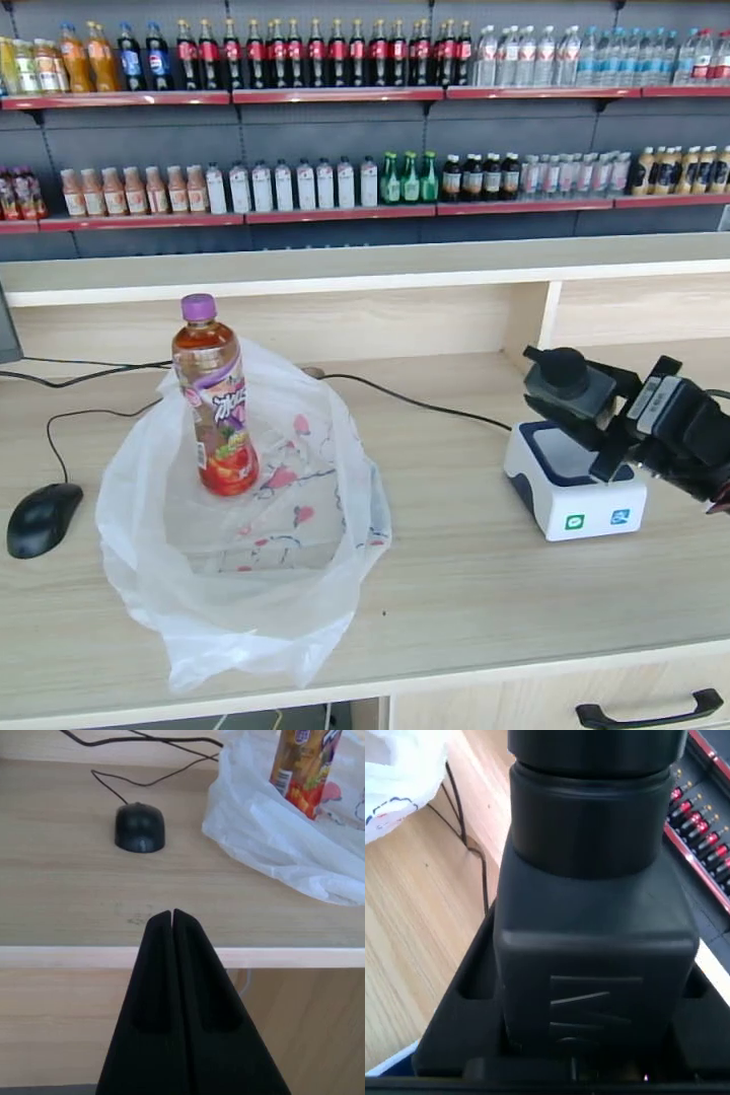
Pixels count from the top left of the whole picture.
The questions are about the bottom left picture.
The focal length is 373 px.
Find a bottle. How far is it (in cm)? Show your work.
Location: (301, 766)
Edges: (275, 756), (328, 772)
Span in pixels = √((328 - 275)² + (772 - 756)²) = 55 px
True span ≈ 6.0 cm
Distance = focal length · true span / span in pixels = 373 · 6.0 / 55 = 40.7 cm
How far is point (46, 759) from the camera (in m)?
0.615
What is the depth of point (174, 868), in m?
0.350
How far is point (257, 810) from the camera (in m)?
0.332
